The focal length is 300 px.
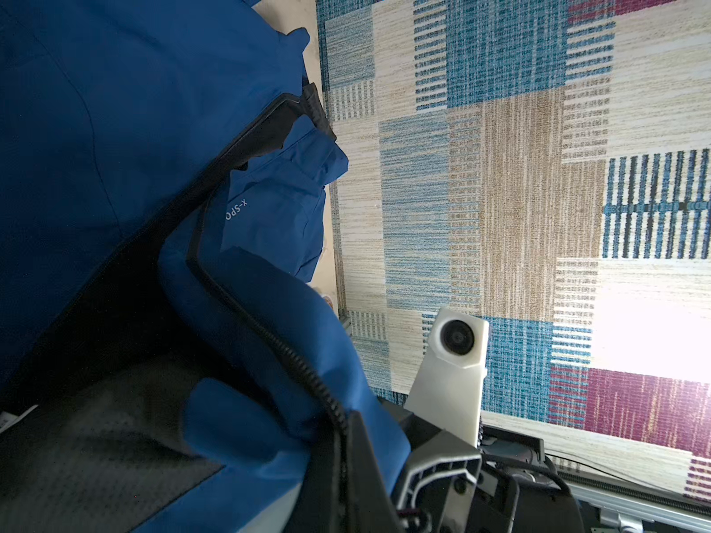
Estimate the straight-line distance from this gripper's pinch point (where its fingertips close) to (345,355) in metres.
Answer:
0.02

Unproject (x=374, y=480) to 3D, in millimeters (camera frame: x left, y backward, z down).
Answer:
(-4, -69, 45)

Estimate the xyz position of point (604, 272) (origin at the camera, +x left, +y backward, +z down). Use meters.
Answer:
(-0.441, -0.551, 0.010)

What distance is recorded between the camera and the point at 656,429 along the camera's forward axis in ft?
1.90

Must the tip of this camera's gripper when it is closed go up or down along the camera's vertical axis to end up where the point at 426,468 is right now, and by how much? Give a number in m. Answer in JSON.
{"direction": "down", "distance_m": 0.040}

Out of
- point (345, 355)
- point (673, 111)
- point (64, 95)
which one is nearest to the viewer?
point (345, 355)

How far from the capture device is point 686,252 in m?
0.50

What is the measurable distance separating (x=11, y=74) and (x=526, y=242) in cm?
67.8

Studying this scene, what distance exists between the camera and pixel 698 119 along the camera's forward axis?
46.5 centimetres

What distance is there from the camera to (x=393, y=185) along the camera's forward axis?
0.66m

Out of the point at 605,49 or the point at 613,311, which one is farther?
the point at 613,311

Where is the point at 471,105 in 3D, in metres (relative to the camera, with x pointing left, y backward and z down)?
(-0.221, -0.575, -0.291)

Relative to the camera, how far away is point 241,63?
0.32 meters

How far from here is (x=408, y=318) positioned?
2.350ft

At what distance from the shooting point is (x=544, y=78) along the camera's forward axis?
525mm

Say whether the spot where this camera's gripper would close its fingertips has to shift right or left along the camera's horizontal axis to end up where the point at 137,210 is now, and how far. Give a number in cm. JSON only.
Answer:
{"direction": "left", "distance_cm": 17.6}

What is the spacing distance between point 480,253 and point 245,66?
0.52m

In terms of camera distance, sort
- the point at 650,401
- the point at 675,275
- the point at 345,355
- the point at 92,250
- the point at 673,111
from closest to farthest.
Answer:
the point at 345,355 < the point at 92,250 < the point at 673,111 < the point at 675,275 < the point at 650,401

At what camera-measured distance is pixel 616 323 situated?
1.844 ft

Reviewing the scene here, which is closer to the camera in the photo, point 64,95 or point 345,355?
point 345,355

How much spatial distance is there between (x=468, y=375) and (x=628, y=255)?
20.56 inches

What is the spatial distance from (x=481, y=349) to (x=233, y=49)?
0.35m

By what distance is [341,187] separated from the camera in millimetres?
711

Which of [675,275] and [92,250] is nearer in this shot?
[92,250]

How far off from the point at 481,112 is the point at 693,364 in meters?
0.54

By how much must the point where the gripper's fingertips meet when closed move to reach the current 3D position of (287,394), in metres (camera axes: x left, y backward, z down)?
(0.017, -0.002, -0.010)

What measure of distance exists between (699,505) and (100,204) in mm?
998
